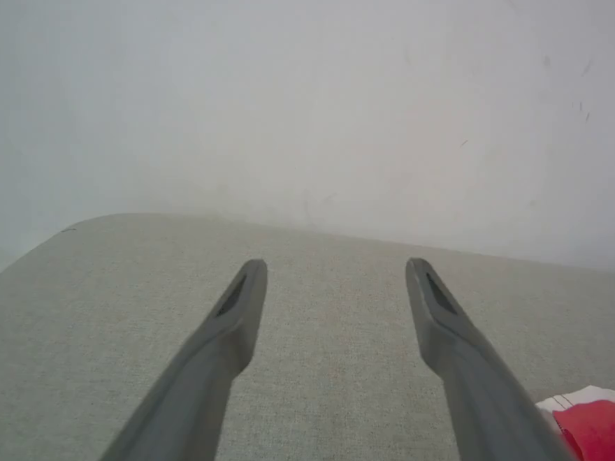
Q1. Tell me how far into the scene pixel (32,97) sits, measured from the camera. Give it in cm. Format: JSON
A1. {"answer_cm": 54.7}

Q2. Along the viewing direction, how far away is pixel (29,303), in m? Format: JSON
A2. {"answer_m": 0.311}

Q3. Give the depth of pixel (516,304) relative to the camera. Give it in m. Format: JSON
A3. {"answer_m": 0.327}

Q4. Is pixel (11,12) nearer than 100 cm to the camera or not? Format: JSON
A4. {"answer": true}

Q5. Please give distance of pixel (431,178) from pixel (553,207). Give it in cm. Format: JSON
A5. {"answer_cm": 22.7}

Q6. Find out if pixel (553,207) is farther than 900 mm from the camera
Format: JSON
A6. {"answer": false}

